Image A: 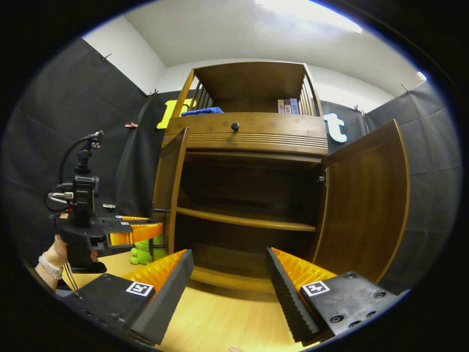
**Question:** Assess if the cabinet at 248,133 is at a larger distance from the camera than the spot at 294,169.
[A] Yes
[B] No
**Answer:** B

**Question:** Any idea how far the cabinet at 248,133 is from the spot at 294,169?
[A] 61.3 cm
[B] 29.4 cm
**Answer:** B

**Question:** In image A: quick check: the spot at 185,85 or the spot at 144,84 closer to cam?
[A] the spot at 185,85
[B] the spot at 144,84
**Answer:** A

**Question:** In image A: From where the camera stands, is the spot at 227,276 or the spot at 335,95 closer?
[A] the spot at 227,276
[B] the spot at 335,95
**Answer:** A

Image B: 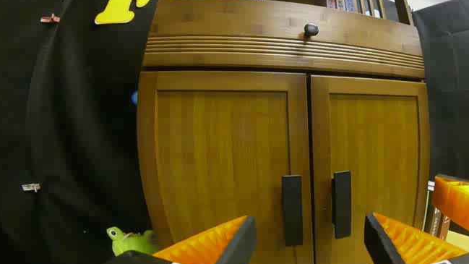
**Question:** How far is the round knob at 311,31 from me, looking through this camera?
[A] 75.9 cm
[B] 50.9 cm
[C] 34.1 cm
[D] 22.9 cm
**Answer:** C

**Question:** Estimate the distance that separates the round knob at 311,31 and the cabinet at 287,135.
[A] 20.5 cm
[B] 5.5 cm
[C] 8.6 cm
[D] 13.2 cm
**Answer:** A

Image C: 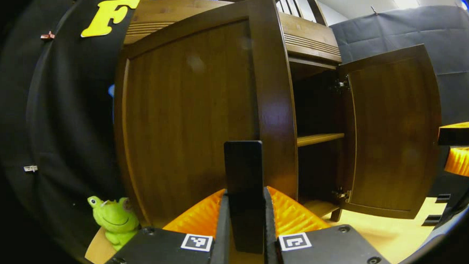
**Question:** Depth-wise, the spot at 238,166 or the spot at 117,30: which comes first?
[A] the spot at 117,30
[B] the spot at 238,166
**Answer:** B

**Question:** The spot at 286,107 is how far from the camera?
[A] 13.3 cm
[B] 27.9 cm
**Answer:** A

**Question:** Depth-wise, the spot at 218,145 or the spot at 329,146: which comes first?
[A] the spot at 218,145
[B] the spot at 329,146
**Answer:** A

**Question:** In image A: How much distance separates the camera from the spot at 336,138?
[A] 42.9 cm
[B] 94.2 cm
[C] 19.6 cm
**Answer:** B

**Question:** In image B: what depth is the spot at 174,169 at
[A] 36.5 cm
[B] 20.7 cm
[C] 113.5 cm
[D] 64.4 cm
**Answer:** A

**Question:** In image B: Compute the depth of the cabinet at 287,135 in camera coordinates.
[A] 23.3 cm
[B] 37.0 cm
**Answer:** B

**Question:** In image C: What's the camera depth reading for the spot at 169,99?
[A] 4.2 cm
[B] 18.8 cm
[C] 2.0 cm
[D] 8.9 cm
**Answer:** B

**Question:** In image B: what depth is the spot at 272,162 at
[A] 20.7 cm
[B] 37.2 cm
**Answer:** B

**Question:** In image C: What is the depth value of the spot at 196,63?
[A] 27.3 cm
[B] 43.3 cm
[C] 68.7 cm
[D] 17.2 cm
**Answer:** D

